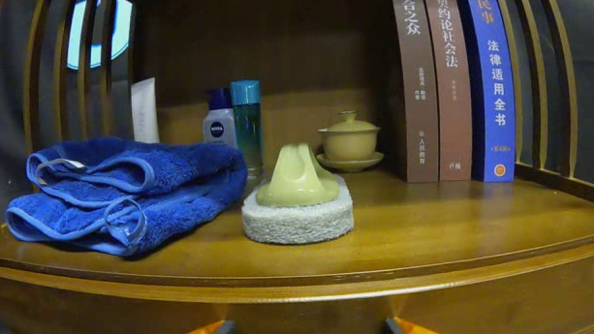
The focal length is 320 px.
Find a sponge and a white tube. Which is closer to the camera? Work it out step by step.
Sponge: pixel (277, 224), depth: about 18.4 cm
White tube: pixel (143, 88), depth: about 37.1 cm
Comparison: 18.4 < 37.1
Closer: sponge
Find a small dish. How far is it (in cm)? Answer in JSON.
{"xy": [346, 166], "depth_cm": 38.8}
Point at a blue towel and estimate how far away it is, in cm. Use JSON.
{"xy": [131, 195], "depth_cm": 19.5}
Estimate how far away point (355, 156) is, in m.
0.386
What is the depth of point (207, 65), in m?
0.435
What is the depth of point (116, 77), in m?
0.370
